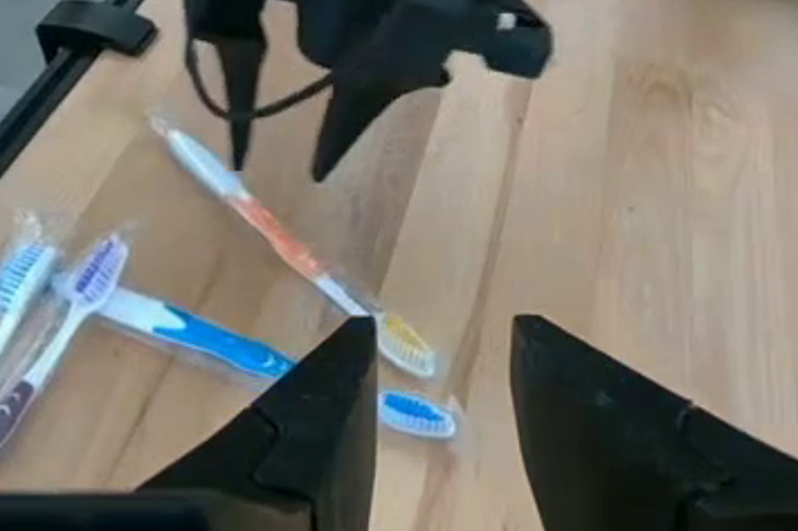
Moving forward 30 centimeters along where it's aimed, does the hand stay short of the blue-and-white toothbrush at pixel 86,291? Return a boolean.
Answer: false
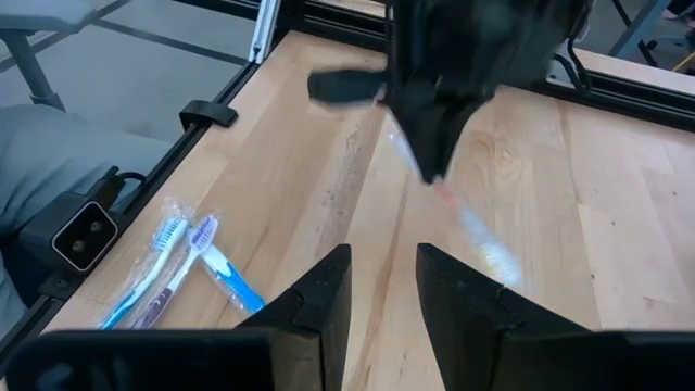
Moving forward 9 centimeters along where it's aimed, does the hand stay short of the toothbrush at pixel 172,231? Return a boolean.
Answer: true
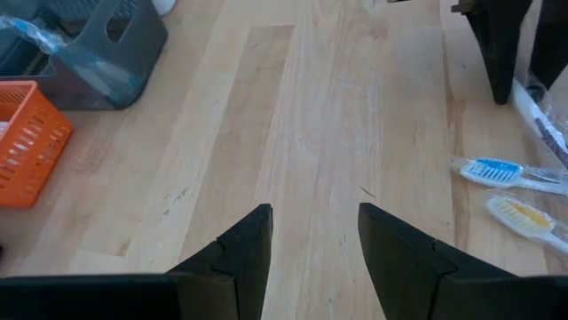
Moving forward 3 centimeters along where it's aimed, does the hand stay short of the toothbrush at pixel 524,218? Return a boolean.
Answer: true
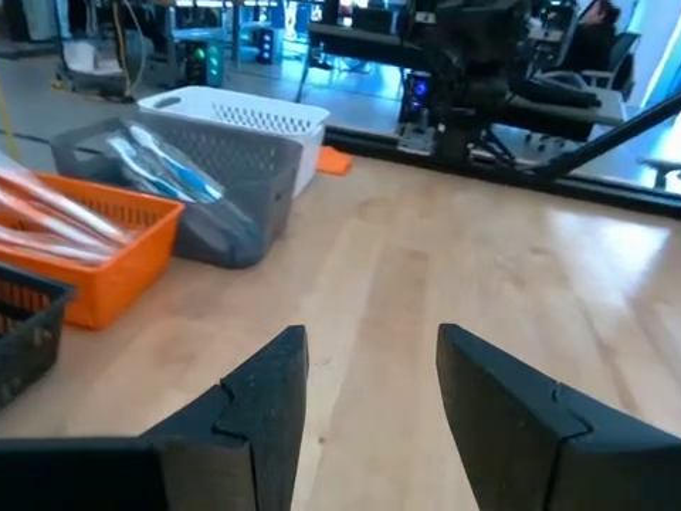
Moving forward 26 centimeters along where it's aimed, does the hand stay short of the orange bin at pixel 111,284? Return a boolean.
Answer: false
